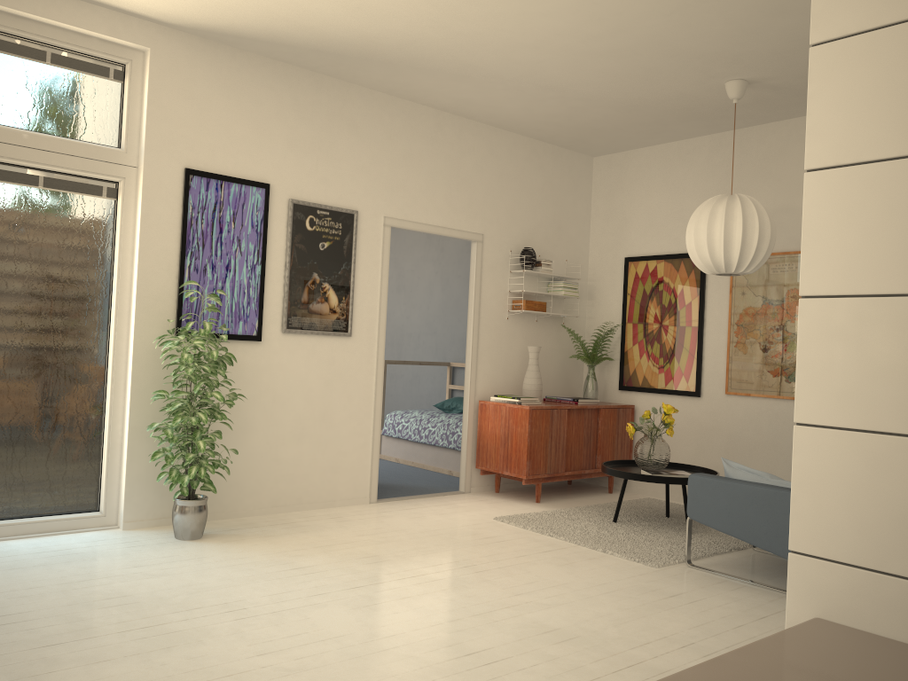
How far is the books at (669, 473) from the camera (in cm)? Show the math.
Endpoints: (641, 470), (690, 474)
Actual span ≈ 32.4 cm
Span in pixels = √((690 − 641)² + (474 − 470)²) = 49 px
Focal length ≈ 790 px
Distance from the camera = focal length × actual span ÷ span in pixels = 790 × 32.4 ÷ 49 = 522.4 cm
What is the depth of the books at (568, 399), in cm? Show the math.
Endpoints: (543, 398), (598, 401)
Actual span ≈ 44.9 cm
Span in pixels = √((598 − 543)² + (401 − 398)²) = 55 px
Distance from the camera = focal length × actual span ÷ span in pixels = 790 × 44.9 ÷ 55 = 644.9 cm
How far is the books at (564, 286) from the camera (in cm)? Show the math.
Endpoints: (547, 285), (578, 285)
Actual span ≈ 26.0 cm
Span in pixels = 578 − 547 = 31 px
Distance from the camera = focal length × actual span ÷ span in pixels = 790 × 26.0 ÷ 31 = 662.6 cm
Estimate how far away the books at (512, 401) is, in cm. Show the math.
Endpoints: (490, 400), (542, 402)
Actual span ≈ 39.9 cm
Span in pixels = √((542 − 490)² + (402 − 400)²) = 52 px
Distance from the camera = focal length × actual span ÷ span in pixels = 790 × 39.9 ÷ 52 = 606.2 cm
